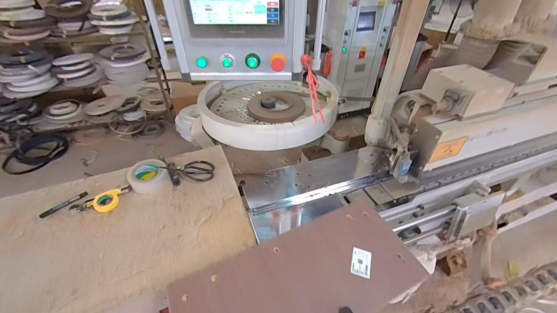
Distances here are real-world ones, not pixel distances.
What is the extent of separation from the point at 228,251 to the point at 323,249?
0.26 metres

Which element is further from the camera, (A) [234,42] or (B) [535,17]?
(B) [535,17]

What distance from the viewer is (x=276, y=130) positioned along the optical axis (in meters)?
0.98

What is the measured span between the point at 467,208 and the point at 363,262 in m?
0.50

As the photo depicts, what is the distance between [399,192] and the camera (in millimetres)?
839

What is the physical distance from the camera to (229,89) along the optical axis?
1.41 m

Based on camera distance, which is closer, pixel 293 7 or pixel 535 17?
pixel 293 7

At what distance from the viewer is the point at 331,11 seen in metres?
2.11

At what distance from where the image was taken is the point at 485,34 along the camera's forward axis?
0.79 metres

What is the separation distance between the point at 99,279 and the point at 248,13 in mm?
770

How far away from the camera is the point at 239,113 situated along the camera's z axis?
3.986ft

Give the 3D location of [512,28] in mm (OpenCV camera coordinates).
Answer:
(737, -403, 790)

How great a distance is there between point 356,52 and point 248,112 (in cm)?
155.7

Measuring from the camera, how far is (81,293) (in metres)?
0.60

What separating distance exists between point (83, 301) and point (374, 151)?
1.01 meters

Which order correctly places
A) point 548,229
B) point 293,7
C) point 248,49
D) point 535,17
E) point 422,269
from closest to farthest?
point 422,269, point 293,7, point 248,49, point 535,17, point 548,229

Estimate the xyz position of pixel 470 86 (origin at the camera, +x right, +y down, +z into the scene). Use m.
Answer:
(0.517, -0.188, 0.674)

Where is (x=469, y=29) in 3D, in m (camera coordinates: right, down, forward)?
(0.621, -0.413, 0.816)

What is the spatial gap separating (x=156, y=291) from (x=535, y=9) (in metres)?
1.40

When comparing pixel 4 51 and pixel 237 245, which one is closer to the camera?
pixel 237 245

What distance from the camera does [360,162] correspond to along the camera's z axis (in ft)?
3.62

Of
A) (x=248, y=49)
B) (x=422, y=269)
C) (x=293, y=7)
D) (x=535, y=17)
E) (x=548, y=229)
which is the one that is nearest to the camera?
(x=422, y=269)

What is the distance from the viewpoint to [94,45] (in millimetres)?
2158
